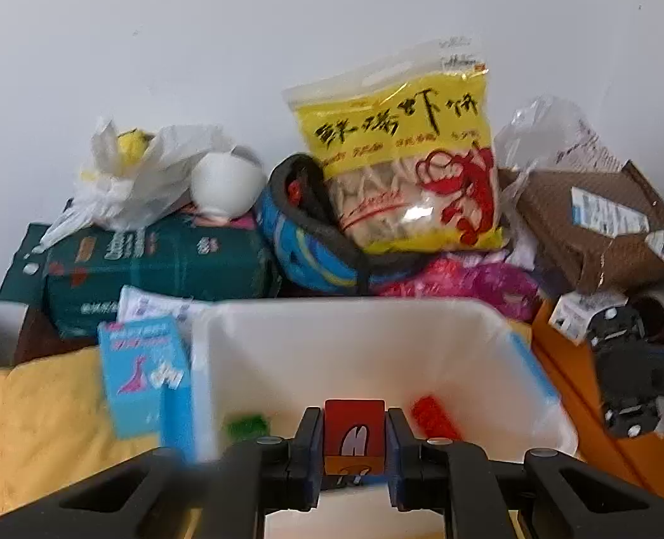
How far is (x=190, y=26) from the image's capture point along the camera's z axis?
526 millimetres

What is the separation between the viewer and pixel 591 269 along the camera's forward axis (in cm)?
48.4

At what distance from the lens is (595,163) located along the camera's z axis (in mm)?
676

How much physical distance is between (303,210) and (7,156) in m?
0.431

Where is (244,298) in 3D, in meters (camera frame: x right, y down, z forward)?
(-0.101, 0.033, 0.540)

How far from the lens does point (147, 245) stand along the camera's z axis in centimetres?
52.1

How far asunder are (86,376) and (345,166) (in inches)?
15.59

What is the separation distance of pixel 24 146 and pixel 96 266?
0.246 m

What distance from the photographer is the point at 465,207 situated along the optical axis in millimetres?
559

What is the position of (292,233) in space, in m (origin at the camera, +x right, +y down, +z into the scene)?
(-0.046, -0.042, 0.549)

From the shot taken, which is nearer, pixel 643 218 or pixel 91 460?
pixel 91 460

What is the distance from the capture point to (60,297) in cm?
46.9

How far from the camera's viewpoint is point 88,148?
1.881 feet

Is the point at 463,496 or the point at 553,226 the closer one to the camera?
the point at 463,496

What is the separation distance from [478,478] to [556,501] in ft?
0.058

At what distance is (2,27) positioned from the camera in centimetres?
43.6

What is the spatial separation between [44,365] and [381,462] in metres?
0.415

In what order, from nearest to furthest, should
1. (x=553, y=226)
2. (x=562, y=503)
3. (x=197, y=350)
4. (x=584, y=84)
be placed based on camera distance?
(x=562, y=503) → (x=197, y=350) → (x=553, y=226) → (x=584, y=84)

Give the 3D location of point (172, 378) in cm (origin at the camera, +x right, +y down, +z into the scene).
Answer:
(-14.1, 9.4, 39.2)

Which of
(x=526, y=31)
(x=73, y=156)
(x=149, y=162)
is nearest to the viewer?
(x=149, y=162)

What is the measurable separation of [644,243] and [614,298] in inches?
3.15

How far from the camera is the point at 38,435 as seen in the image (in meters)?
0.342

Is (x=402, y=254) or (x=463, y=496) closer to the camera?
(x=463, y=496)
